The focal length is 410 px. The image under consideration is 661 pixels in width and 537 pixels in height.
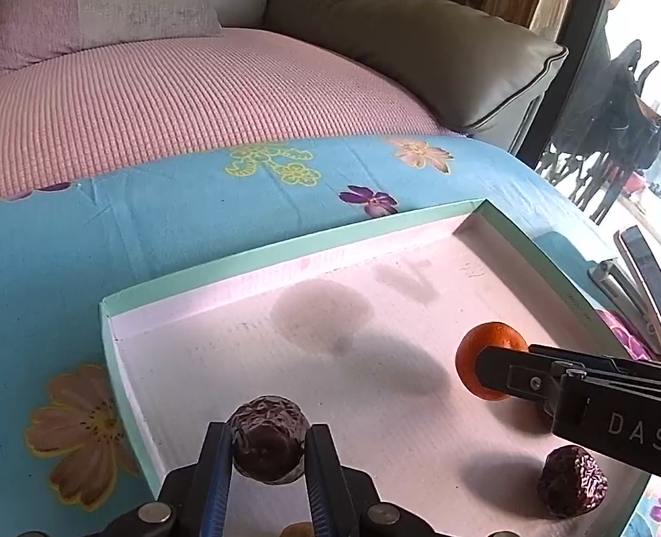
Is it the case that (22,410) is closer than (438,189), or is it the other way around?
(22,410)

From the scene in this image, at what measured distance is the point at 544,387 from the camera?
138 millimetres

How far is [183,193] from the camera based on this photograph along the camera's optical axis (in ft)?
0.925

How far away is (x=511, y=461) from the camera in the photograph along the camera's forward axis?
0.189m

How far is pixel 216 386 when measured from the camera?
18.0cm

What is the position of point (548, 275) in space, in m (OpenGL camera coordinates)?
(0.169, 0.000, -0.287)

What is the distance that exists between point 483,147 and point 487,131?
11.9 centimetres

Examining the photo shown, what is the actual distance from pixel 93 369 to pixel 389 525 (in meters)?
0.164

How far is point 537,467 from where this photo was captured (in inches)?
7.46

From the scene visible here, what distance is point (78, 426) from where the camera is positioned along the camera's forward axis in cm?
15.0

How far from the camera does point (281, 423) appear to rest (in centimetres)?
11.9

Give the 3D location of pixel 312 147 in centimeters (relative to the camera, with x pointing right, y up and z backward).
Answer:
(-1.4, 11.3, -37.3)

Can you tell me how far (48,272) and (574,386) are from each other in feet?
0.861

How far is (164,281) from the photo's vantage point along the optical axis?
182mm

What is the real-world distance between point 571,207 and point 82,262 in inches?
20.29

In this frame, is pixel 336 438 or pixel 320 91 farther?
pixel 320 91

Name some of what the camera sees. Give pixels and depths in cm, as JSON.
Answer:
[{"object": "wrinkled dark red date", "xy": [267, 447], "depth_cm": 11.1}, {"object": "orange mandarin", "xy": [467, 364], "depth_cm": 18.7}]

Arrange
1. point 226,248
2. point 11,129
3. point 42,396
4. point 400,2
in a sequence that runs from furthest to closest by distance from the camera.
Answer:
1. point 400,2
2. point 11,129
3. point 226,248
4. point 42,396
